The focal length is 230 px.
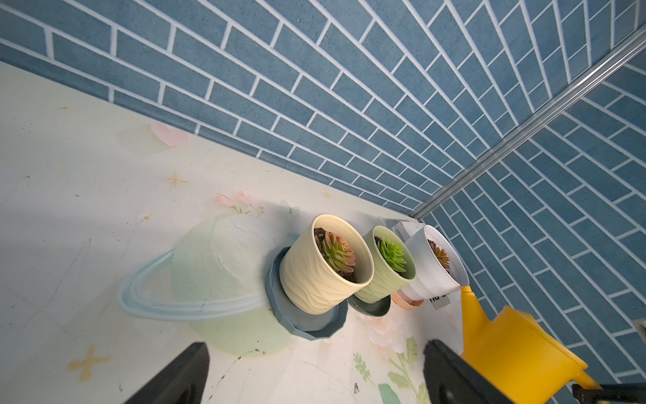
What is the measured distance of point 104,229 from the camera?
0.242 metres

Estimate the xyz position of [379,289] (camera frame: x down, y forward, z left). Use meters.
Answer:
(0.111, 0.368, -0.104)

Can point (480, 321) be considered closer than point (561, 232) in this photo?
Yes

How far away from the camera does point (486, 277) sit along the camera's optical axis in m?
0.697

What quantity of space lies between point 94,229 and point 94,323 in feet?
0.311

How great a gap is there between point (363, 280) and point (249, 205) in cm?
21.9

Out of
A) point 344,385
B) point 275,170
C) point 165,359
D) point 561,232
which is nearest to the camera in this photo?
point 165,359

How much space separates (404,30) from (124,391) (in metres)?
0.578

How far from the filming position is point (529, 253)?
2.048 ft

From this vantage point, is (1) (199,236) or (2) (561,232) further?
(2) (561,232)

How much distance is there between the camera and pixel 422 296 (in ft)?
1.485

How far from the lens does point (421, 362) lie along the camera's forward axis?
1.358 feet

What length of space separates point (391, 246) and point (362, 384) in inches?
7.67

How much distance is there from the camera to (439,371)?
8.0 cm

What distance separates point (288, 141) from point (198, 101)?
184 millimetres

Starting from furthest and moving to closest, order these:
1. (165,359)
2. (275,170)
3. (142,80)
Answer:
(275,170), (142,80), (165,359)

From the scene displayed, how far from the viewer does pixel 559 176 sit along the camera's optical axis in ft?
1.964

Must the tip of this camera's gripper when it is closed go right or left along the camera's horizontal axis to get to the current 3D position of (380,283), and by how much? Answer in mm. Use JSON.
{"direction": "right", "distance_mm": 103}

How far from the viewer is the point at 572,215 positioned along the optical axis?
0.572 meters

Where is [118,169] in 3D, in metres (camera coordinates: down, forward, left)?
(-0.057, 0.291, 0.253)

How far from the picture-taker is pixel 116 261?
0.760ft

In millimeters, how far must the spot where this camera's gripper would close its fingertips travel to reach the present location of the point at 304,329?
227

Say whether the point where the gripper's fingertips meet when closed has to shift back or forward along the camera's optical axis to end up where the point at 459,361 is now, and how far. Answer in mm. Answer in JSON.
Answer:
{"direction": "back", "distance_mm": 19}

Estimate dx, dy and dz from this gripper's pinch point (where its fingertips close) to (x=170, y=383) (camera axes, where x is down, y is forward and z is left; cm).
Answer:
(-0.3, -2.6, 4.5)

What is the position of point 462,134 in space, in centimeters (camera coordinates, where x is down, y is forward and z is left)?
(-21.5, 63.7, -41.6)

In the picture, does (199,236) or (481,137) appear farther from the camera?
(481,137)

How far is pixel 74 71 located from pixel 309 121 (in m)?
0.373
